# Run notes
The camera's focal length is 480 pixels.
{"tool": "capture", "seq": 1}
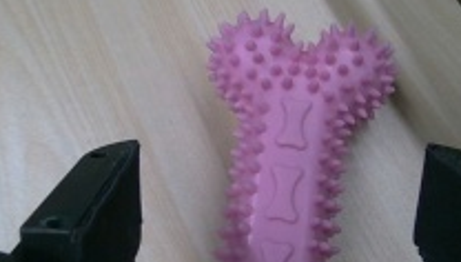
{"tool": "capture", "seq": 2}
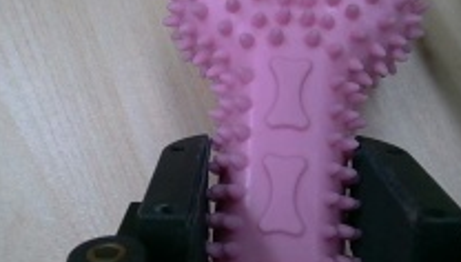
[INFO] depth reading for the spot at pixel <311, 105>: 8.2 centimetres
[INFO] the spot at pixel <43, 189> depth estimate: 13.1 centimetres
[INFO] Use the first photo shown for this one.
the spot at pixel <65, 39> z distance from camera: 18.3 centimetres
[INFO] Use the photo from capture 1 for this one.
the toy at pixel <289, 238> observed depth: 12.6 centimetres
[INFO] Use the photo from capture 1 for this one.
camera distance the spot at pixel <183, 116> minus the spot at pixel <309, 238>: 4.4 centimetres
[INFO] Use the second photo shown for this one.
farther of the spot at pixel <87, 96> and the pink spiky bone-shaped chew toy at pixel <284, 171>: The spot at pixel <87, 96>
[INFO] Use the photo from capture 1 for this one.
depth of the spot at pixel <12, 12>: 18.8 centimetres
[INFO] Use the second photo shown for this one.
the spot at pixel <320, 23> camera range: 8.6 centimetres
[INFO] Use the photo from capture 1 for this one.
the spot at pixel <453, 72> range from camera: 17.1 centimetres
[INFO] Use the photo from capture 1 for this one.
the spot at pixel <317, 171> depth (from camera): 13.3 centimetres
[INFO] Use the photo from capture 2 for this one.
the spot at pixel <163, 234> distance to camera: 6.8 centimetres
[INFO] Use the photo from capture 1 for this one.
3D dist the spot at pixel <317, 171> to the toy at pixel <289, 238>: 2.0 centimetres
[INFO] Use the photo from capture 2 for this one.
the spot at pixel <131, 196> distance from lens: 12.9 centimetres
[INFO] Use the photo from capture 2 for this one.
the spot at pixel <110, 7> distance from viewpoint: 14.2 centimetres
